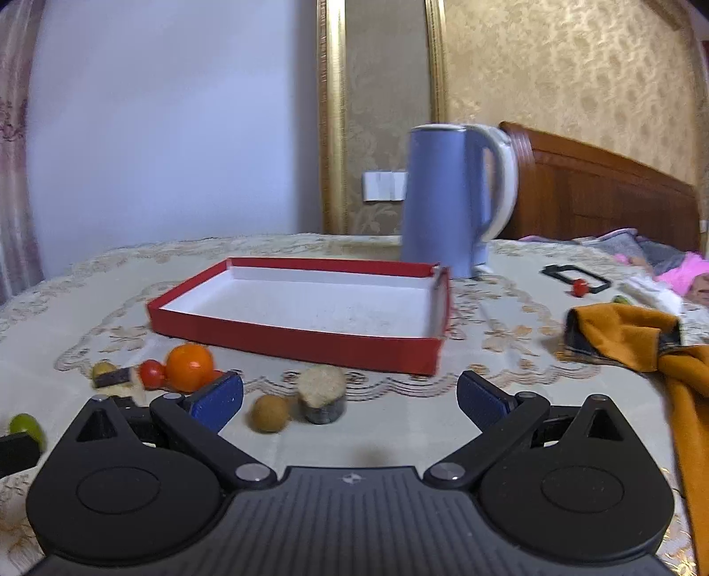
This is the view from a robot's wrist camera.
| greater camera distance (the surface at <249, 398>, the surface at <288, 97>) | the surface at <288, 97> |
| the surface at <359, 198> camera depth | 98.9 cm |
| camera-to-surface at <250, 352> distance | 30.1 cm |
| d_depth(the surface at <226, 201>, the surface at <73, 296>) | 56.5 cm |
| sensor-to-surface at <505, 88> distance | 95.4 cm |
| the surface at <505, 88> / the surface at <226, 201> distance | 108.8 cm |
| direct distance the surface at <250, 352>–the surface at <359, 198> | 78.2 cm |
